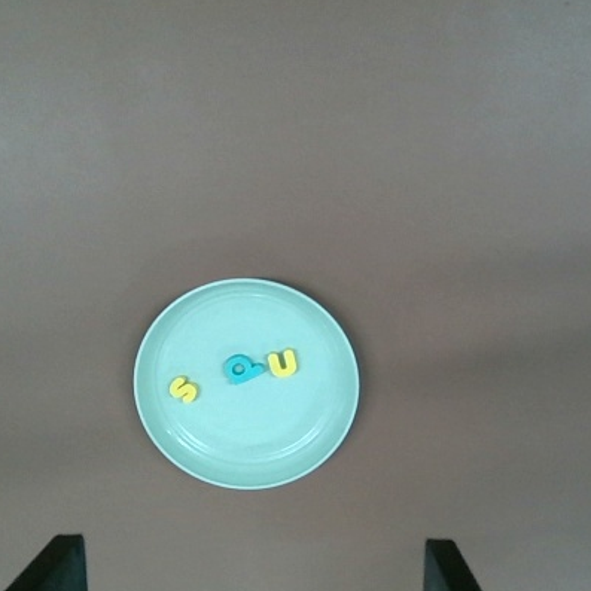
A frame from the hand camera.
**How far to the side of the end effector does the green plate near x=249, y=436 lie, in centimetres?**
Left: 3.2 centimetres.

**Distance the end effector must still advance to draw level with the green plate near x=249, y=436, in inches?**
14.7 inches.

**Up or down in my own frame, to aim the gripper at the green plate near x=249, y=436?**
Down.

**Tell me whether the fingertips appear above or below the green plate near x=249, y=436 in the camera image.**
Below.

